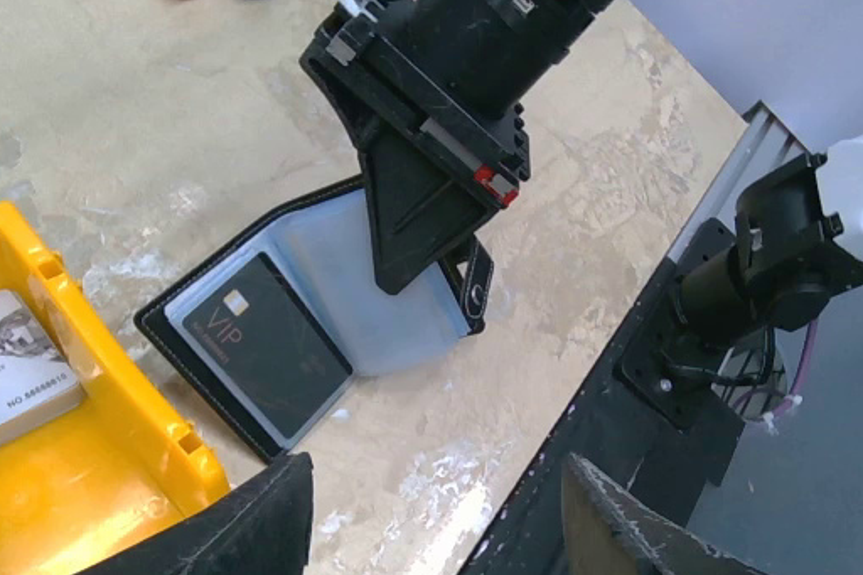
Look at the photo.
gripper lateral delta to the yellow plastic bin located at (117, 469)	6.3 in to the left.
the dark card horizontal side vs hand	Left.
sensor-to-dark card distance	12.7 in.
axial distance tip to the yellow plastic bin	3.5 in.
